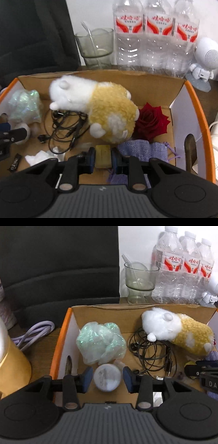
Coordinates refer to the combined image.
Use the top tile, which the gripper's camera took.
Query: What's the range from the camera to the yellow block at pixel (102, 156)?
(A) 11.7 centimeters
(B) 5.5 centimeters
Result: A
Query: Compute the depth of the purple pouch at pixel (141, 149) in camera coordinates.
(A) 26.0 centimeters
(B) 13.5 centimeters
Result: B
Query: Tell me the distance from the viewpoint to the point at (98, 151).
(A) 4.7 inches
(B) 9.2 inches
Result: A
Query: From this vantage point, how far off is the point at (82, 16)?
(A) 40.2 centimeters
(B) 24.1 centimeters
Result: B
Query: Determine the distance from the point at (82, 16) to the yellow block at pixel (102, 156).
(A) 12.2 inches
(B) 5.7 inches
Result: A
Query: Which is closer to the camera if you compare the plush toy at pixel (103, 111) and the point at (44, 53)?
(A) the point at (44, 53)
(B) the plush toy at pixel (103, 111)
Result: B
